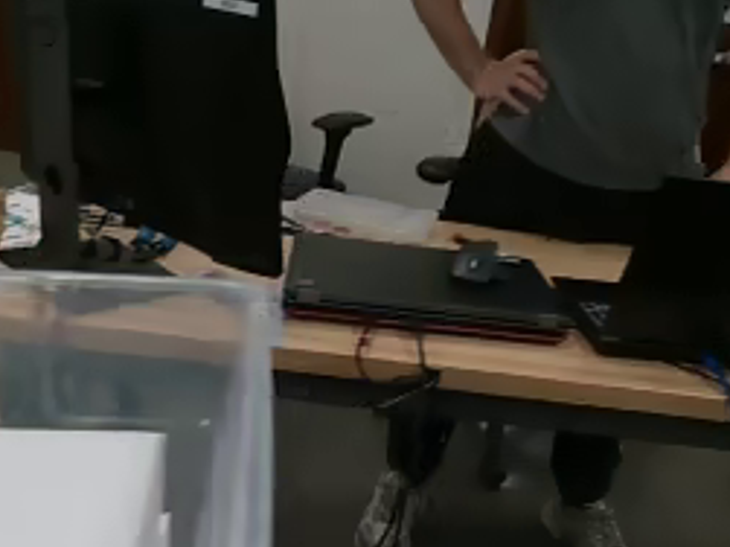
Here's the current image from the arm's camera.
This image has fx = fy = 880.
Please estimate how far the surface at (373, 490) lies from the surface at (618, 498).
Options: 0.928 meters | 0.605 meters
0.605 meters
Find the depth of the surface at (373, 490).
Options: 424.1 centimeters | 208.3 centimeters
208.3 centimeters
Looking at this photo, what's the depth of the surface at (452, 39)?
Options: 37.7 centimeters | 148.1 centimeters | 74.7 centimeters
148.1 centimeters
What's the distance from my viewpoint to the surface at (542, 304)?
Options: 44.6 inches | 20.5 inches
44.6 inches
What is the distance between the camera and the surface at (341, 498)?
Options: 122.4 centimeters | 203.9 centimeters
203.9 centimeters
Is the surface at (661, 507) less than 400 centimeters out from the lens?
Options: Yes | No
Yes
